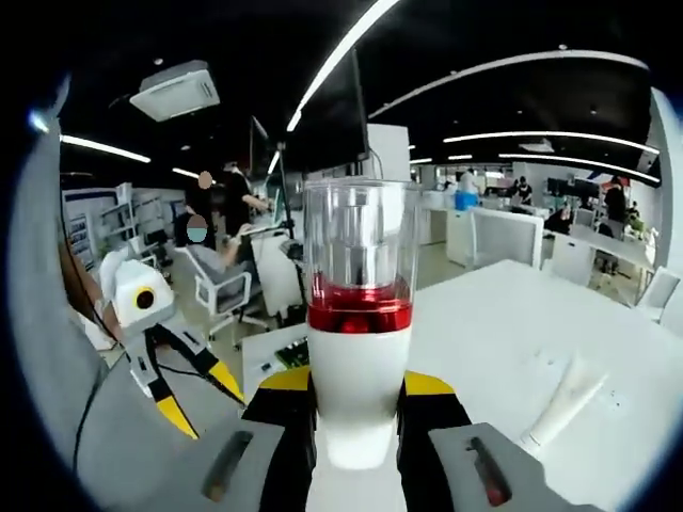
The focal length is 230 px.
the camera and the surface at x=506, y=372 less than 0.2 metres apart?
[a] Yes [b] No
b
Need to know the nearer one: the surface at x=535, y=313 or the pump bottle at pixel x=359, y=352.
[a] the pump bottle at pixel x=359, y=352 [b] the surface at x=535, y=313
a
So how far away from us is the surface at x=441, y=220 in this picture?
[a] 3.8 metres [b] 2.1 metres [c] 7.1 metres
a
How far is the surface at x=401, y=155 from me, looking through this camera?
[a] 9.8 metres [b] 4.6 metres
b
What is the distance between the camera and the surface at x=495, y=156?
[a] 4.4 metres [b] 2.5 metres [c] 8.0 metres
a
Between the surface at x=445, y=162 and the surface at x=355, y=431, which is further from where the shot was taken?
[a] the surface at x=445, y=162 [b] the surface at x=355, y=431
a
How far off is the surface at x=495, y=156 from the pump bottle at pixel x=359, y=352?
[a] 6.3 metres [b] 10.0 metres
a
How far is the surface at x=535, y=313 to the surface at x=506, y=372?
0.3 metres
